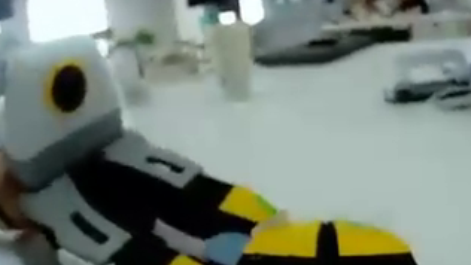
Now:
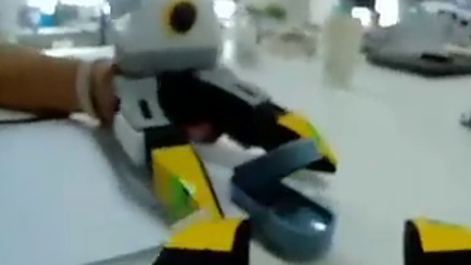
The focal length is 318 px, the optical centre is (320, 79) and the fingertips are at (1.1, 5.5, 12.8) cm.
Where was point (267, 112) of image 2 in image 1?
[204, 193]
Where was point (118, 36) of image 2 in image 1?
out of view
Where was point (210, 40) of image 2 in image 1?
[109, 108]
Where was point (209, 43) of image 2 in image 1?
[108, 112]
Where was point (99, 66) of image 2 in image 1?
out of view
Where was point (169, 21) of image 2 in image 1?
[52, 98]
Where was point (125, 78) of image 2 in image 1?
[32, 192]
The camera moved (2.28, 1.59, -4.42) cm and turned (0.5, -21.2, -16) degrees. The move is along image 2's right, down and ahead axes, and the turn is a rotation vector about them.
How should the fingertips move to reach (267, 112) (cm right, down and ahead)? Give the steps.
In image 1: (204, 193)
Lens distortion: too large to triangulate
Depth by eye ~ 20.6 cm
Right of the camera = (x - centre x) * depth / focal length = (267 - 320) * 20.6 / 318 = -3.4 cm
Down from the camera = (y - centre y) * depth / focal length = (112 - 79) * 20.6 / 318 = 2.1 cm
Offset = (right, down, depth) - fingertips = (-3.4, 2.1, 20.6) - (1.1, 5.5, 12.8) = (-4.5, -3.4, 7.8) cm
Between the fingers? no
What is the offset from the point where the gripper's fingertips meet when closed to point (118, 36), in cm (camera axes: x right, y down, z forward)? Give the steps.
In image 1: out of view, so can't triangulate
Depth by eye ~ 18.4 cm
Right of the camera ~ -13.8 cm
Down from the camera ~ -2.9 cm
Offset = (right, down, depth) - fingertips = (-13.8, -2.9, 18.4) - (1.1, 5.5, 12.8) = (-14.9, -8.4, 5.6) cm
Between the fingers? no
